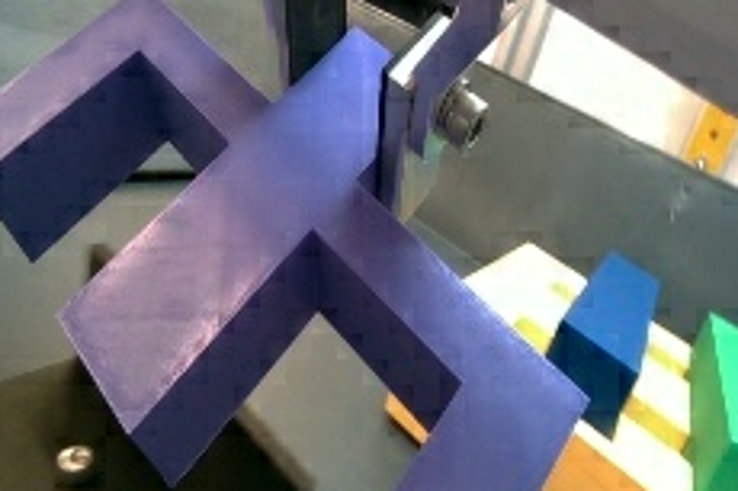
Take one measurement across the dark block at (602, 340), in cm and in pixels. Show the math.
Physical size ≈ 3.8 cm
Opposite edges: (564, 323), (640, 357)
Size in the image = √((640 − 564)² + (357 − 323)²) = 83 px
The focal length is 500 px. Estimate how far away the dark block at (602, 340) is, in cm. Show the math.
Depth = focal length × physical size / size in the image = 500 × 3.8 / 83 = 22.9 cm
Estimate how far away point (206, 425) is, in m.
0.120
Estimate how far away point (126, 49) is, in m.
0.150
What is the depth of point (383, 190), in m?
0.136
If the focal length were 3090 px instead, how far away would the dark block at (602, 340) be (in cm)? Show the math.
Depth = focal length × physical size / size in the image = 3090 × 3.8 / 83 = 141.5 cm
